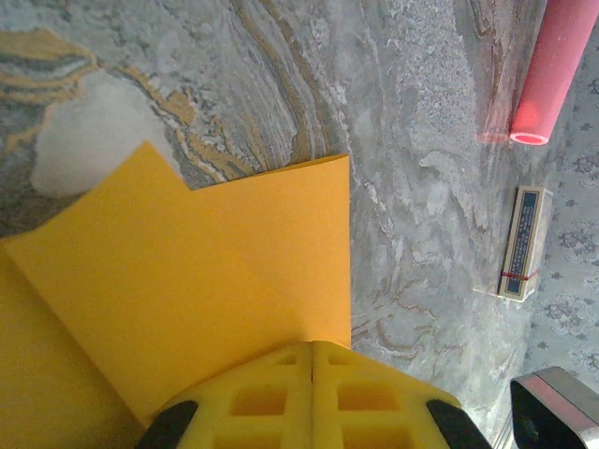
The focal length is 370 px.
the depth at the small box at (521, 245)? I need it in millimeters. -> approximately 280 mm
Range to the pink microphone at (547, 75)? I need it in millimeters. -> approximately 219 mm
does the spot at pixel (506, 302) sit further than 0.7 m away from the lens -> no
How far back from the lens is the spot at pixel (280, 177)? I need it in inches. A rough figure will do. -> approximately 3 in
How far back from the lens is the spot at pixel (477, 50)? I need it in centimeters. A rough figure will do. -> approximately 16 cm
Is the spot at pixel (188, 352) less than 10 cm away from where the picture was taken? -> yes
